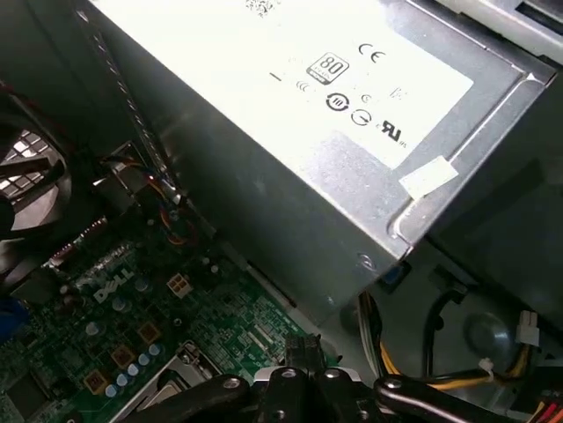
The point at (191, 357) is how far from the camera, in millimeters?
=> Roughly 200 millimeters from the viewpoint.
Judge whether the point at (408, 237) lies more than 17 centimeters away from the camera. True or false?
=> false
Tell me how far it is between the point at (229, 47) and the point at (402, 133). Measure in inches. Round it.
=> Estimated: 2 inches.
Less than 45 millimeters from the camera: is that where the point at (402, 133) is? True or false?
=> false
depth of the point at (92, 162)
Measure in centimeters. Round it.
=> Maybe 16 centimeters.
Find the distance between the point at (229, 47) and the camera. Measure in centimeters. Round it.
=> It's about 11 centimeters away.
